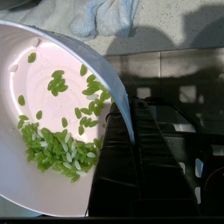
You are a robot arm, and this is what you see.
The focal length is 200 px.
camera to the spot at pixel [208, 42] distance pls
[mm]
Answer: 286 mm
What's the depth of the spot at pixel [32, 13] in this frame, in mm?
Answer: 387 mm
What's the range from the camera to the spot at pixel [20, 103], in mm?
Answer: 183 mm
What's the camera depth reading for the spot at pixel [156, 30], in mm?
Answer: 314 mm
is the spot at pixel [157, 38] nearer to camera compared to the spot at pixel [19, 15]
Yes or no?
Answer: yes
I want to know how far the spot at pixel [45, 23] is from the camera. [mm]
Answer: 391 mm
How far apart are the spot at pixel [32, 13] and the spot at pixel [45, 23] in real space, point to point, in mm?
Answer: 31 mm
